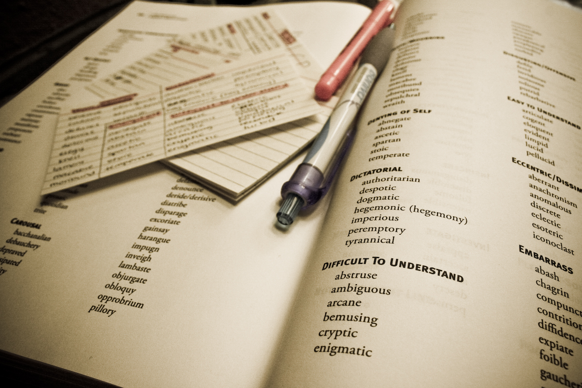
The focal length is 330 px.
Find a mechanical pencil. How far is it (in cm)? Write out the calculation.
Pixel: (334, 134)
Edge pixels: (284, 224), (392, 29)
Size in pixels = √((392 - 284)² + (224 - 29)²) = 223 px
Real size ≈ 9.5 cm
Depth = focal length · real size / size in pixels = 330 · 9.5 / 223 = 14.1 cm
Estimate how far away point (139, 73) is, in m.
0.17
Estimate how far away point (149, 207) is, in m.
0.14
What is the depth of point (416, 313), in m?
0.10
